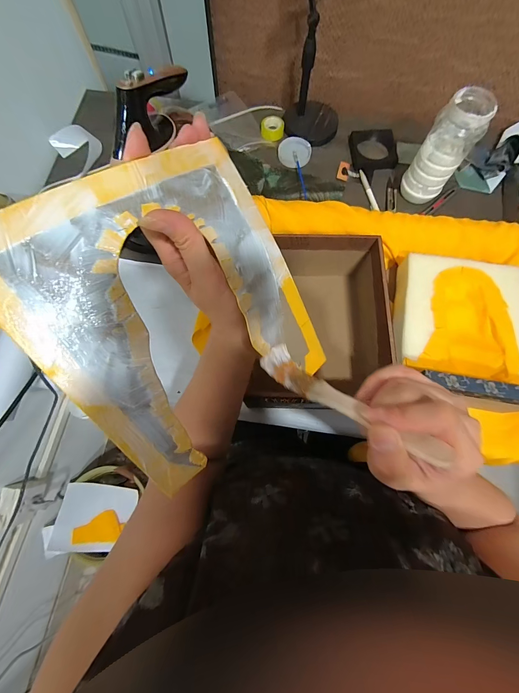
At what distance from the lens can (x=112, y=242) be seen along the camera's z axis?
16.8 cm

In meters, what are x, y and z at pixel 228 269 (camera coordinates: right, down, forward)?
(-0.022, -0.057, 0.205)

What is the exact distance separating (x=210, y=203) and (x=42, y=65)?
739mm

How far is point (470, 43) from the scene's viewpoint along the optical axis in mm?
528

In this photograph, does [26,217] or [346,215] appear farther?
[346,215]

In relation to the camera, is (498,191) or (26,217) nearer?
(26,217)

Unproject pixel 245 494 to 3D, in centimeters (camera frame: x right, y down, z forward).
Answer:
(-1.4, 14.6, 27.7)

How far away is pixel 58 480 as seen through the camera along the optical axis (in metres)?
0.841

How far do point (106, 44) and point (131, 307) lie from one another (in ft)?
2.773

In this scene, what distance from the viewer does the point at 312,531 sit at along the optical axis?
243 mm

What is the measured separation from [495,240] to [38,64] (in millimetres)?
956

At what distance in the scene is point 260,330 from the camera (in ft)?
0.728

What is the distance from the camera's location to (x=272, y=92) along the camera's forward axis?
0.677m

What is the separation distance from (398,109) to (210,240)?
73.4 centimetres

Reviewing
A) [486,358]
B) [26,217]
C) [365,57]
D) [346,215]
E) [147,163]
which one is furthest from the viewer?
[365,57]

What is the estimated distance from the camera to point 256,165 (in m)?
0.610

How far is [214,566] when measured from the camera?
0.201 metres

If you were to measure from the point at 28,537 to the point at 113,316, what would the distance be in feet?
3.156

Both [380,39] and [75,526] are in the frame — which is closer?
[380,39]

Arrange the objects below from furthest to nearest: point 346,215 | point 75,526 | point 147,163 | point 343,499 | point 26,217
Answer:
point 75,526, point 346,215, point 343,499, point 147,163, point 26,217

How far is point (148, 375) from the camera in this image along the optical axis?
0.620 feet

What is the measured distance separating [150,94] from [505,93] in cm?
71.2

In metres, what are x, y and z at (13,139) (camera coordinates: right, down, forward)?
(-0.477, -0.401, 0.540)
